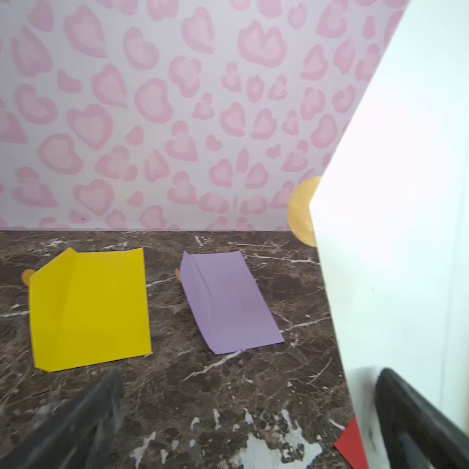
<question>Check whether the purple envelope sits less than 200 millimetres away from the jaw tips. Yes or no?</question>
<answer>no</answer>
